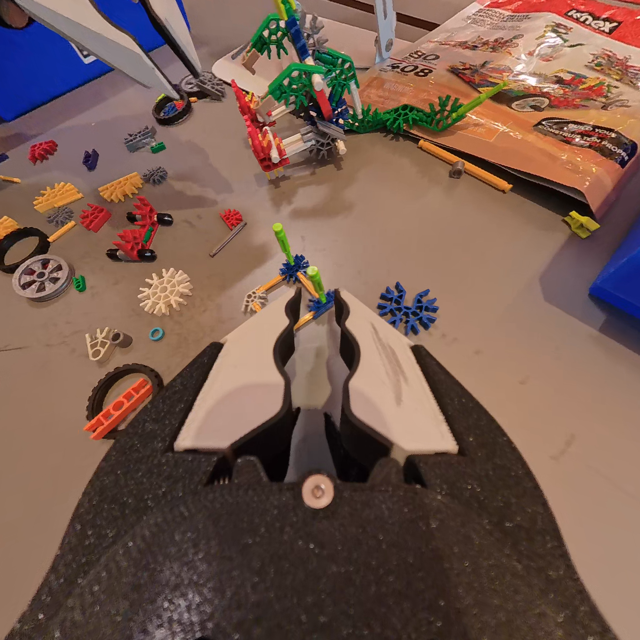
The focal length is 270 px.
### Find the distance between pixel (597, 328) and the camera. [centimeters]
16.2cm

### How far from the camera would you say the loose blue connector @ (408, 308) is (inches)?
6.8in

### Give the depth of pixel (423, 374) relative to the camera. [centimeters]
8.4cm

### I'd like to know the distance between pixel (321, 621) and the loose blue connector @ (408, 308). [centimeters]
15.5cm

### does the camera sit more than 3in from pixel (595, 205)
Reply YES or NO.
YES

